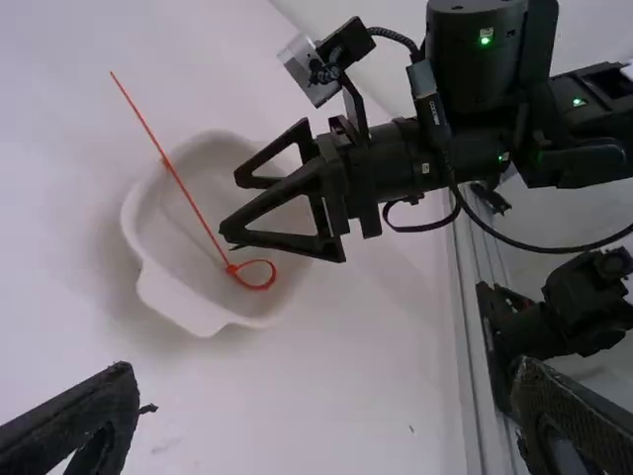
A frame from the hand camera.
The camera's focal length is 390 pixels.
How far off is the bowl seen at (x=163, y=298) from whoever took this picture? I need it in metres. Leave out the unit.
0.233
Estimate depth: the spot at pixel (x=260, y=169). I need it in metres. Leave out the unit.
0.385
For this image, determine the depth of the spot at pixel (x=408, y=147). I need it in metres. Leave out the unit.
0.262
